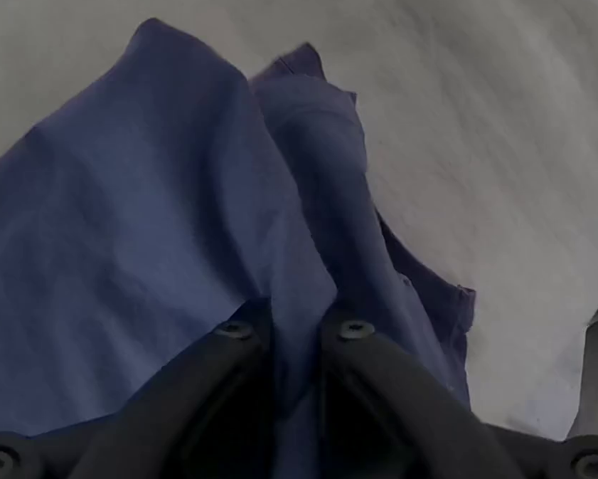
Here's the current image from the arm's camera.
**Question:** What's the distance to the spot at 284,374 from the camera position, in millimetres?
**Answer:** About 100 mm.

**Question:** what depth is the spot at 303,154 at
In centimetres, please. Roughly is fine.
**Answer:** About 13 cm.

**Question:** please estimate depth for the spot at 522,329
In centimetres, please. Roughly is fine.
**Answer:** About 20 cm.

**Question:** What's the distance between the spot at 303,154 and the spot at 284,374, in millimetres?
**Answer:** About 67 mm.

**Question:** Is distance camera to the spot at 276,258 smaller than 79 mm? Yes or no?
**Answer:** No.

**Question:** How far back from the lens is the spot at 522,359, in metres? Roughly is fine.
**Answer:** About 0.20 m.

